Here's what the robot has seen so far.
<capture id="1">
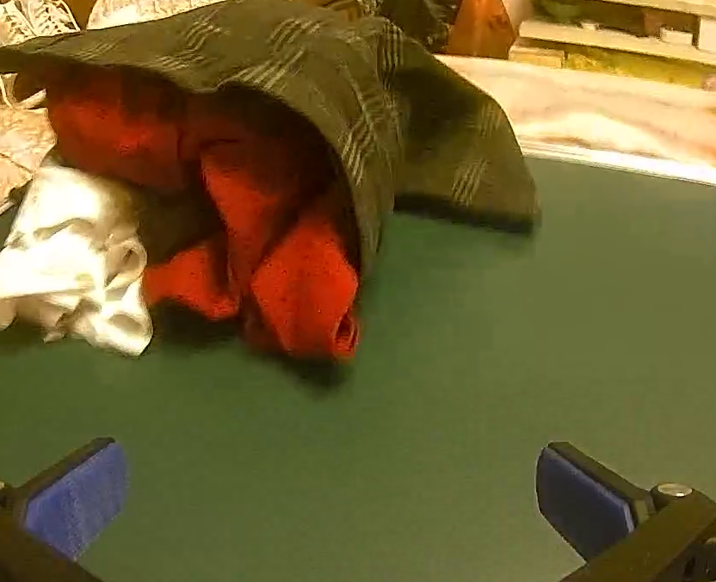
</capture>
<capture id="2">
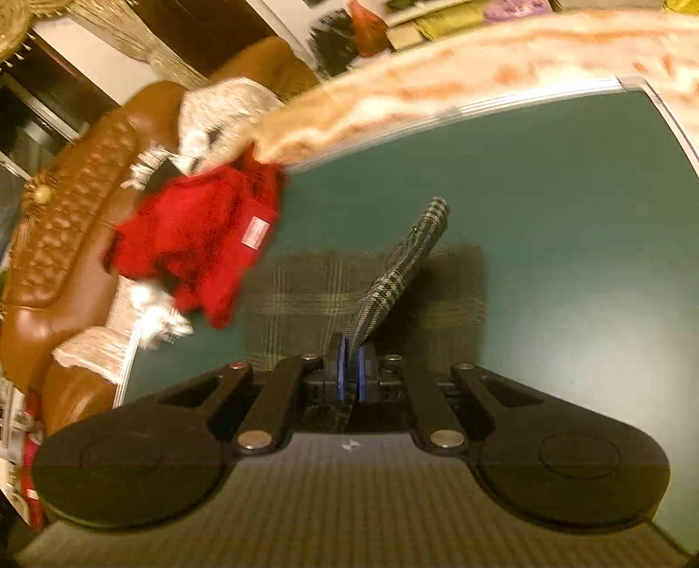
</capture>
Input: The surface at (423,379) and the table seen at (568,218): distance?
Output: 8.0 inches
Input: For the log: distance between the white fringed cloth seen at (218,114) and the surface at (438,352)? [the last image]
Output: 51.0 inches
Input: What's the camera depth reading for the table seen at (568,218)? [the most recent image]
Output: 8.1 inches
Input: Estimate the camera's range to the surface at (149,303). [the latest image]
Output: 16.4 inches
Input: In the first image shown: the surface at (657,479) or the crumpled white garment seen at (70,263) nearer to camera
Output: the surface at (657,479)
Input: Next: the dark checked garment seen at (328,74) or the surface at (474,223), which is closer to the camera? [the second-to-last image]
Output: the dark checked garment seen at (328,74)
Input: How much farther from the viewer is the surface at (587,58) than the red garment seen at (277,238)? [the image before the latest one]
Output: 58.0 inches
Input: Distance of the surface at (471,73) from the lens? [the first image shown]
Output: 27.8 inches
